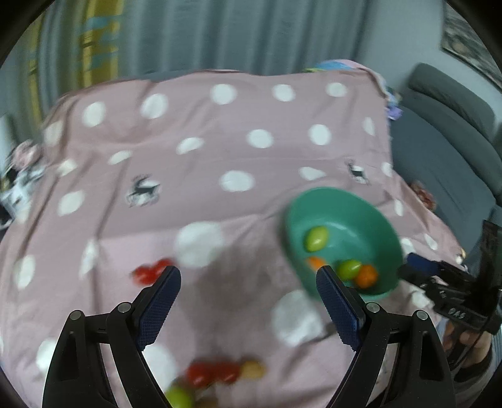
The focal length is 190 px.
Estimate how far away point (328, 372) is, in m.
0.152
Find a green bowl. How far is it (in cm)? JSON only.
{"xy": [361, 234], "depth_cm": 33.0}
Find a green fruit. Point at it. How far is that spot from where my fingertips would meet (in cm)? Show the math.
Where the fingertips would meet: pixel (249, 265), depth: about 13.1 cm
Green fruit: pixel (316, 240), depth: about 29.8 cm
Forward = object depth - fingertip depth = 29.8 - 13.1 = 16.7 cm
Right of the fingertips: about 10.9 cm
Down from the fingertips: about 0.7 cm
Straight-line distance = sqrt(forward^2 + right^2 + down^2) = sqrt(16.7^2 + 10.9^2 + 0.7^2) = 20.0 cm
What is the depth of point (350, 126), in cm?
53.0
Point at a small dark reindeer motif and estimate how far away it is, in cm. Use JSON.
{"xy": [356, 172], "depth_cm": 54.2}
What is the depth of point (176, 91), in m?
0.432
